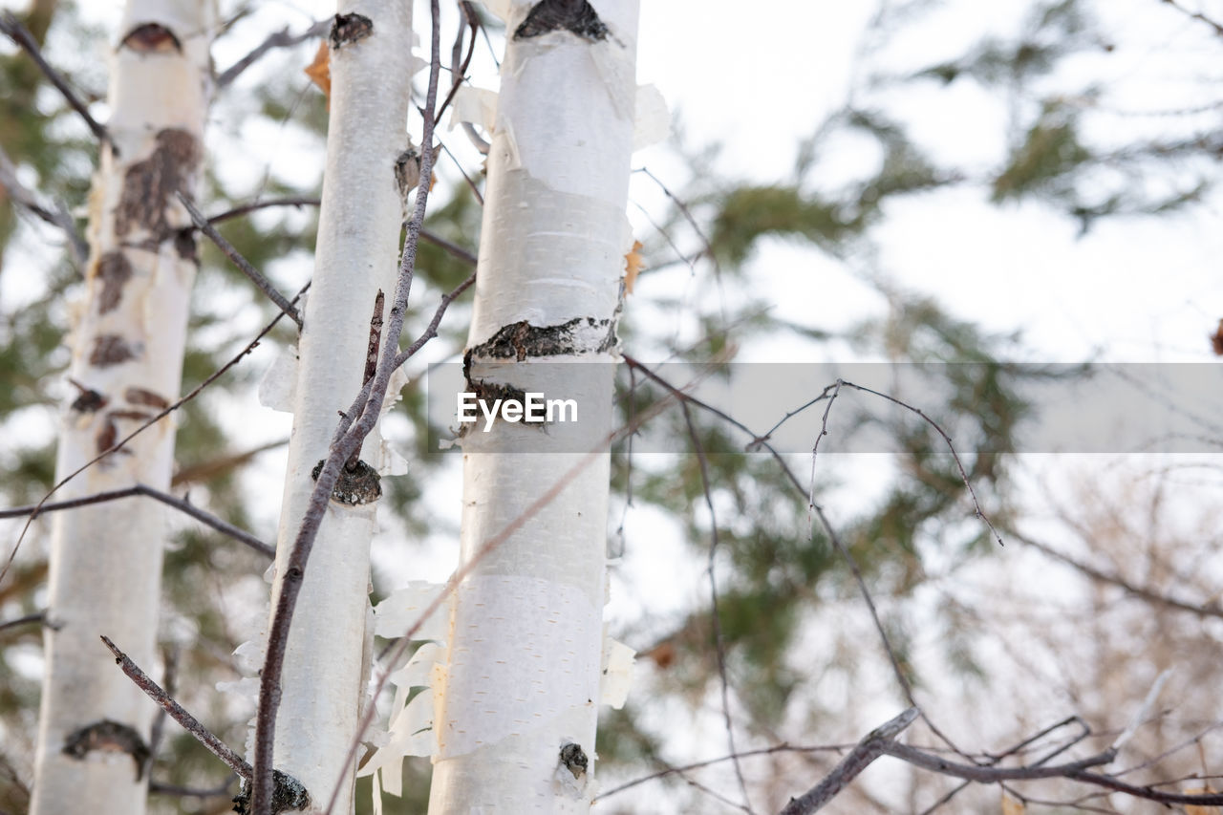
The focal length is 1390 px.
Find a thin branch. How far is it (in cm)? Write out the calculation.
Location: (179, 713)
Endpoints: (101, 640), (249, 777)
Span in pixels = √((249 - 101)² + (777 - 640)²) = 202 px
Actual span ≈ 12.0 cm
Depth = focal length · actual span / span in pixels = 1390 · 12.0 / 202 = 82.6 cm
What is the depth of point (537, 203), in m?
1.087
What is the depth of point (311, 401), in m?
1.056
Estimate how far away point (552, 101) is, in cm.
111.5
